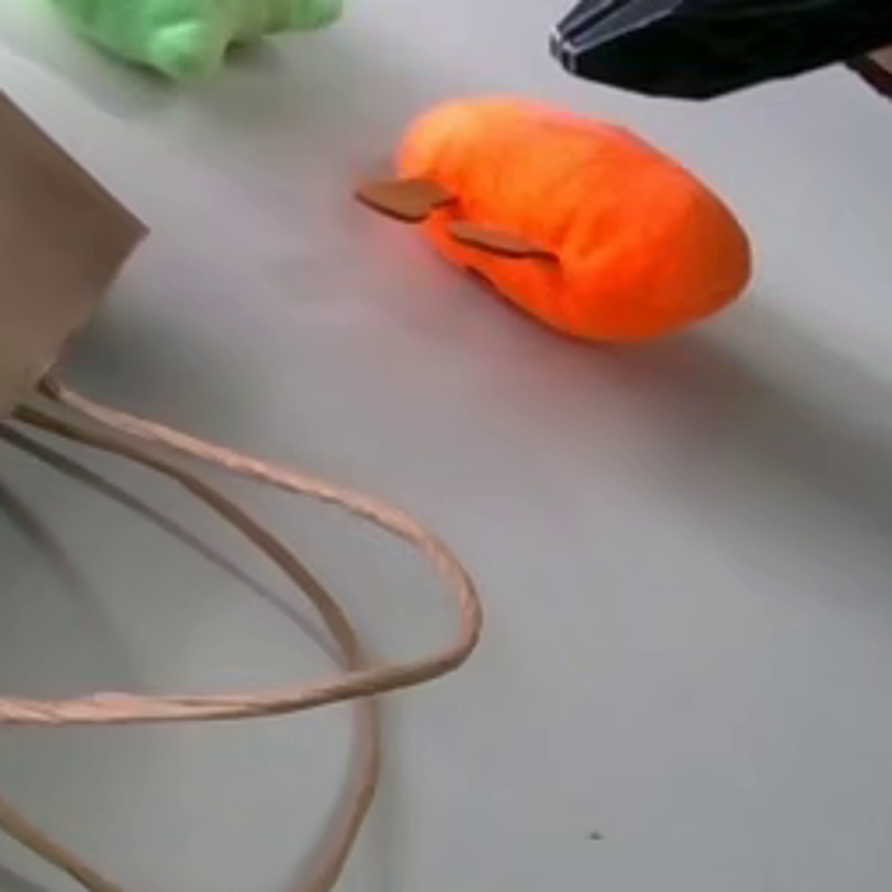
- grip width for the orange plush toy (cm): 5.2
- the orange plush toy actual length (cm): 9.4
